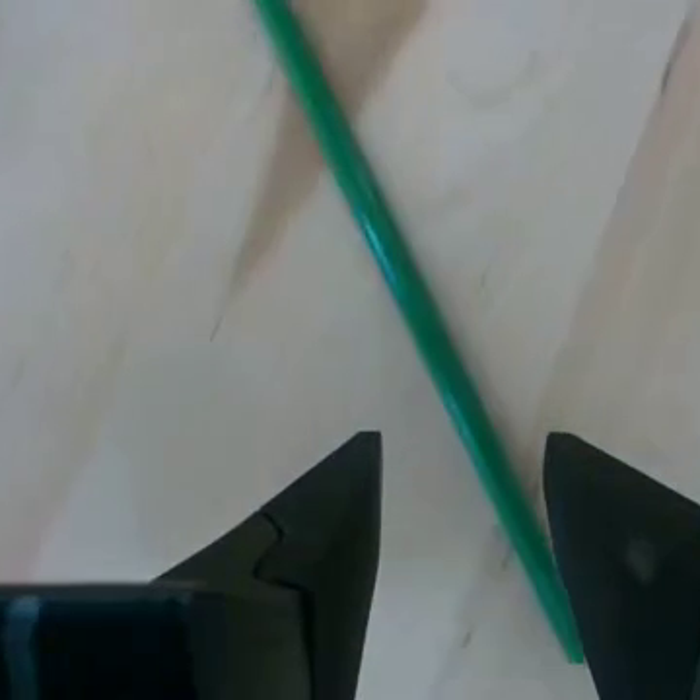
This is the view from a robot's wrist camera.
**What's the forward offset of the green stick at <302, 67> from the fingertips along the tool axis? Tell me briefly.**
0.054 m in the pointing direction.

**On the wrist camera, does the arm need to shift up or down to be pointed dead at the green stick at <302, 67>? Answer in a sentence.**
Shift up, then it points at the green stick at <302, 67>.

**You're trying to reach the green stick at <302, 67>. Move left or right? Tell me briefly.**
Left, judging by the image.

